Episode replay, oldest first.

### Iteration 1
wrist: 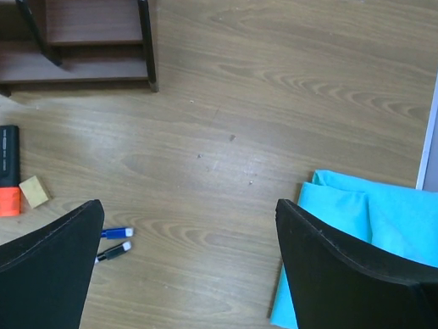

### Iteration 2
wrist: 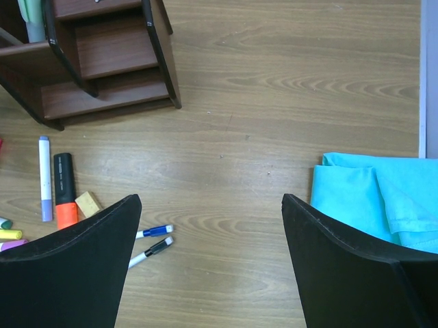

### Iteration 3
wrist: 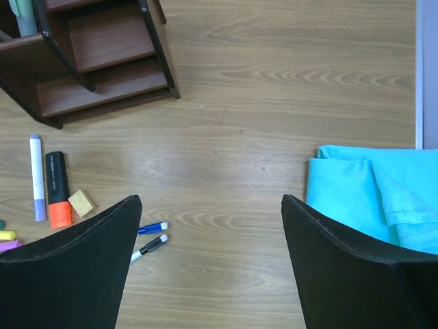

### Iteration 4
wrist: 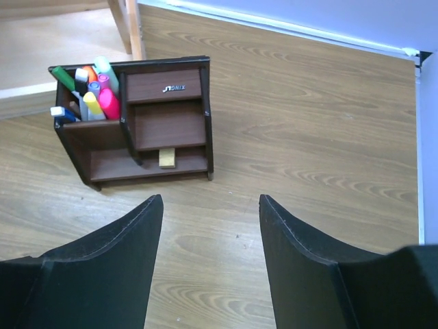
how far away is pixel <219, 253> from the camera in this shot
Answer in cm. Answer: about 39.7 centimeters
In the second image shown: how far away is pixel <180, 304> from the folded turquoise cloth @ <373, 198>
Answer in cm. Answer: about 29.0 centimeters
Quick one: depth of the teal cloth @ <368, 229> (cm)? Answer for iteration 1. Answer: about 39.6 centimeters
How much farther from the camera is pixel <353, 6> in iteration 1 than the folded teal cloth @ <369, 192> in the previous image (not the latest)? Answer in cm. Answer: 10.5 centimeters
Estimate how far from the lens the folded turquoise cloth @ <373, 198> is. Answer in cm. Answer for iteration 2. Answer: about 34.3 centimeters
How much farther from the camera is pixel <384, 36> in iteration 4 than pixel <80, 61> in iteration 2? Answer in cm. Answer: 23.3 centimeters
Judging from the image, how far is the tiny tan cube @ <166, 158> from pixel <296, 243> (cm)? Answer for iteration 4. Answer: about 32.0 centimeters
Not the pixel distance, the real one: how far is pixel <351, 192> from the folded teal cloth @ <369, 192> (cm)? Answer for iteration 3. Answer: about 2.3 centimeters
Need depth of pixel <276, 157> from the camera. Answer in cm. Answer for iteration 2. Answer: about 38.2 centimeters
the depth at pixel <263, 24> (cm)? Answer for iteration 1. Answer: about 42.8 centimeters
